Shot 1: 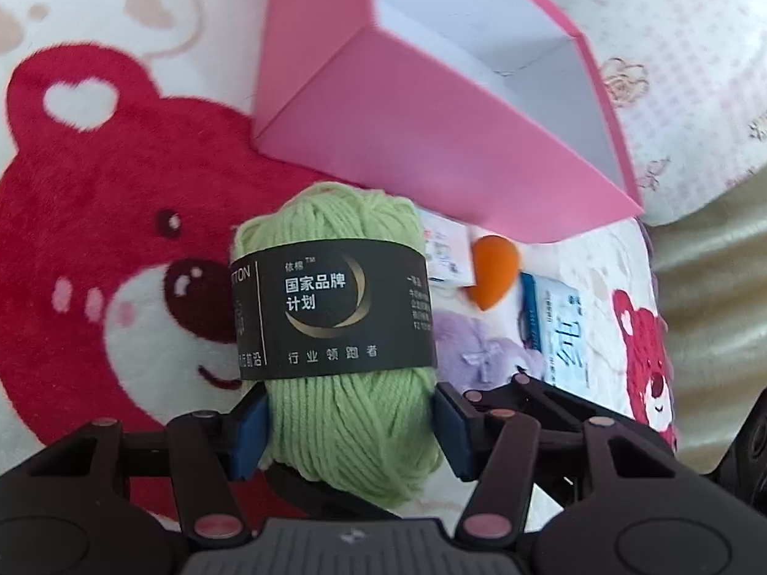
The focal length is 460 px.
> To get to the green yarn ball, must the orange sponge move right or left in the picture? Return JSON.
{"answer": "left"}
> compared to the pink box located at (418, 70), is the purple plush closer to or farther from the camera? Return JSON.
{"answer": "farther"}
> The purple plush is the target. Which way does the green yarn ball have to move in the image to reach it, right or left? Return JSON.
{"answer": "right"}
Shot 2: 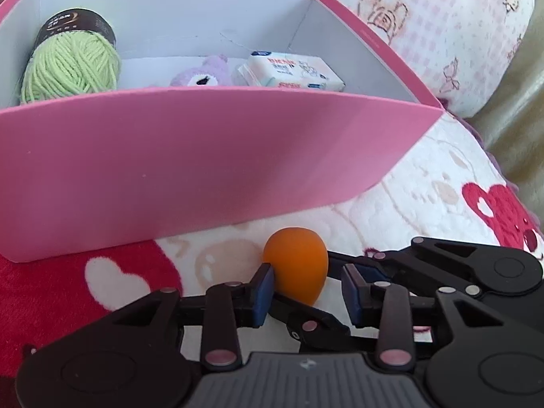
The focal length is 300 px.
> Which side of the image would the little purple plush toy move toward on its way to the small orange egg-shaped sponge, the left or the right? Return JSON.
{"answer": "right"}
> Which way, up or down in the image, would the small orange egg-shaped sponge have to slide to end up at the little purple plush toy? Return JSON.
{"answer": "up"}
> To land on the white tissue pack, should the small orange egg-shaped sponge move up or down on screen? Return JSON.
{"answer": "up"}
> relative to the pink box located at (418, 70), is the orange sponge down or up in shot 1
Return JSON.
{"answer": "down"}
